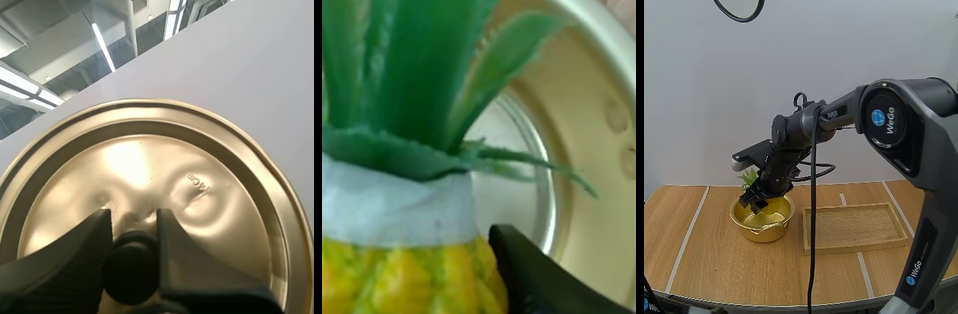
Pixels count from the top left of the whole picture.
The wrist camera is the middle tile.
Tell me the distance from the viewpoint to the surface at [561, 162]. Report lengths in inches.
7.6
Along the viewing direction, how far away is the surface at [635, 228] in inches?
5.7
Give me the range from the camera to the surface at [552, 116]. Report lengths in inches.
7.4
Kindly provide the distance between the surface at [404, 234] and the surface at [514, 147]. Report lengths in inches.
4.9
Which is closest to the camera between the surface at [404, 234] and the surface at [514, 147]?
surface at [404, 234]
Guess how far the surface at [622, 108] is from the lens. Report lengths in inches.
5.7
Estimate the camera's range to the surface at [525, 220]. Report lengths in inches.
7.9
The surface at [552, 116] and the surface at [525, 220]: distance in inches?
1.8
